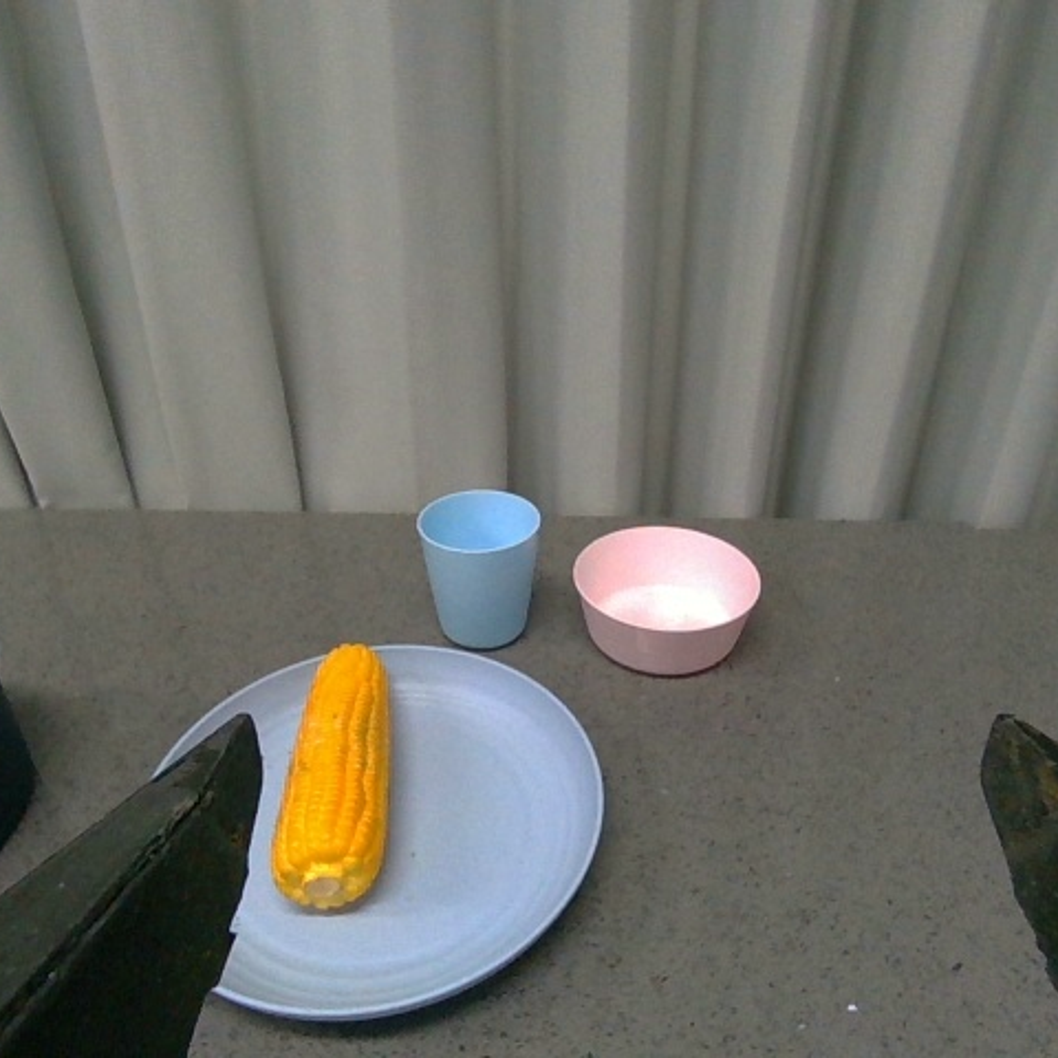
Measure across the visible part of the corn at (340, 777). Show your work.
Actual size ≈ 4.8 cm
Edge pixels: (289, 767), (389, 787)
Apparent size = sqrt((389 - 289)^2 + (787 - 767)^2) = 102 px
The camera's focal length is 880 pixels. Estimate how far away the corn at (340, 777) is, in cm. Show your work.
Distance from the camera = focal length * actual size / apparent size = 880 * 4.8 / 102 = 41.4 cm
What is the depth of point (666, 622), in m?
0.591
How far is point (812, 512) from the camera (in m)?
0.748
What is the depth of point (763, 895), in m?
0.408
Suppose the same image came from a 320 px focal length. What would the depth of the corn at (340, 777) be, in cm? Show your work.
Distance from the camera = focal length * actual size / apparent size = 320 * 4.8 / 102 = 15.1 cm
